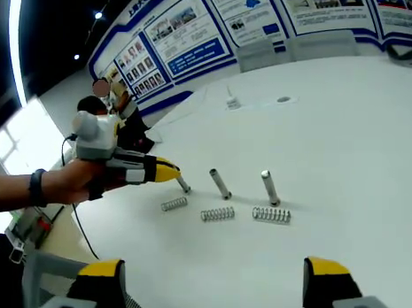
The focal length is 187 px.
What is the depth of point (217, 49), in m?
2.02
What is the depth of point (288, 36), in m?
1.51
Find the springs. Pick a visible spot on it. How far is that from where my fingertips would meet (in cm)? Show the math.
Where the fingertips would meet: at (220, 258), depth ~ 12.5 cm
Springs: at (217, 213), depth ~ 27.8 cm
Forward = object depth - fingertip depth = 27.8 - 12.5 = 15.3 cm
Right of the fingertips ~ 0.0 cm
Down from the fingertips ~ -0.1 cm
Total distance = sqrt(forward**2 + right**2 + down**2) = sqrt(15.3**2 + 0.0**2 + (-0.1)**2) = 15.3 cm
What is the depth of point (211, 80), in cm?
244.4
